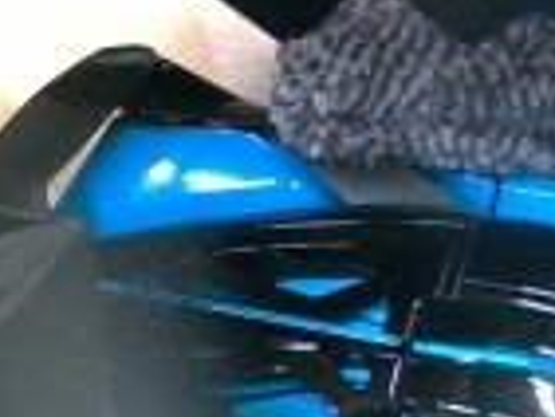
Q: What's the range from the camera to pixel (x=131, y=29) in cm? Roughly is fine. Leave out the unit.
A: 17
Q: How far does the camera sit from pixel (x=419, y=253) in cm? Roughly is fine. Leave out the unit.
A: 10
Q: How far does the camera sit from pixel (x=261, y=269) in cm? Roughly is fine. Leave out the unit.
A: 10
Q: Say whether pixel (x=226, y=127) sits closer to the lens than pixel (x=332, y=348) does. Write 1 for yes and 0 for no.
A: 0
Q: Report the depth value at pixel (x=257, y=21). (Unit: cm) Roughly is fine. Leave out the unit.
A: 9
